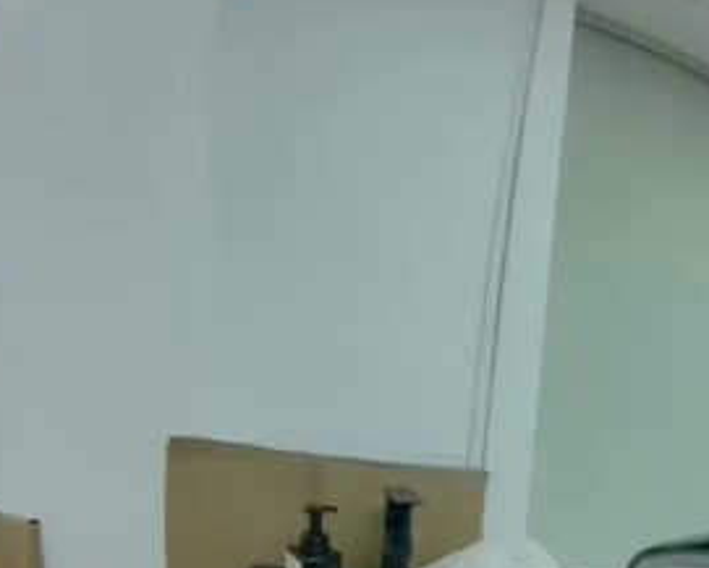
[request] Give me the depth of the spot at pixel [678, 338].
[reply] 83.3 cm
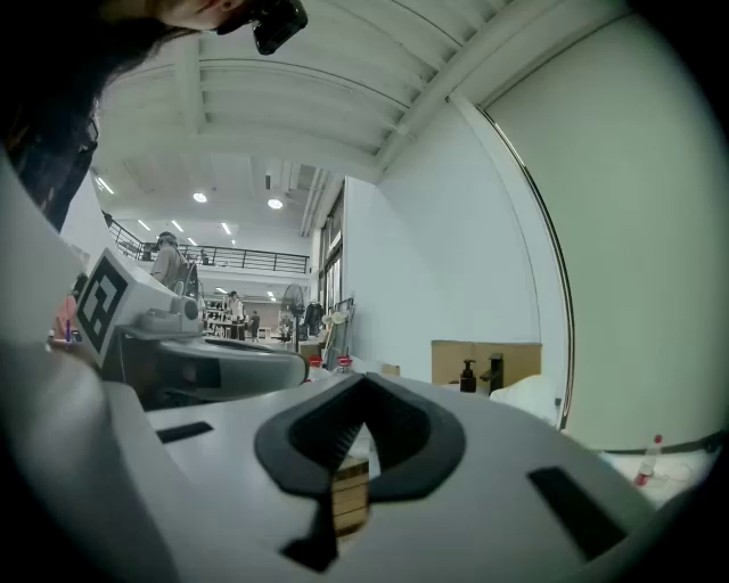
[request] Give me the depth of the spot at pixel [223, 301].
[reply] 504.1 cm
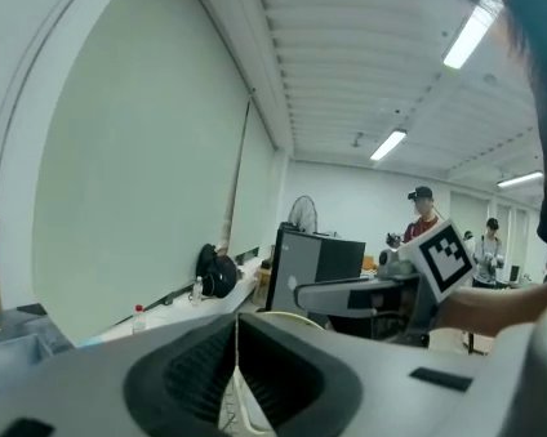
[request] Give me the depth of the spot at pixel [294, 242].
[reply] 114.0 cm
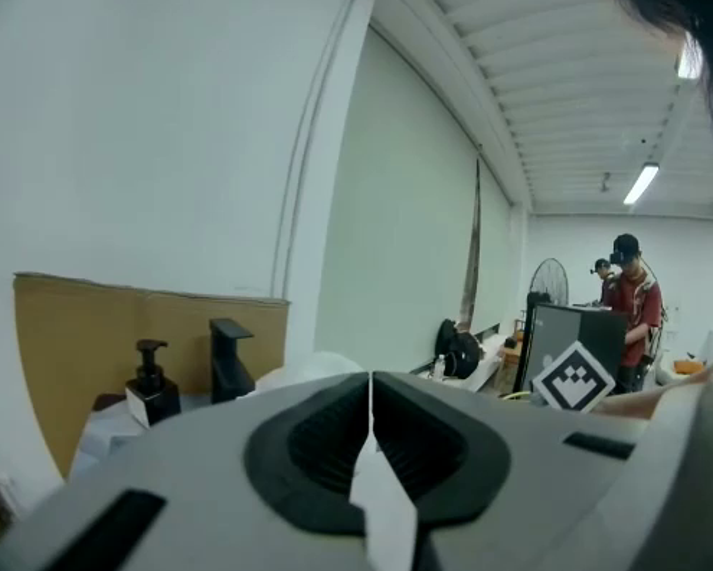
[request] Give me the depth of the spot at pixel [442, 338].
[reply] 158.6 cm
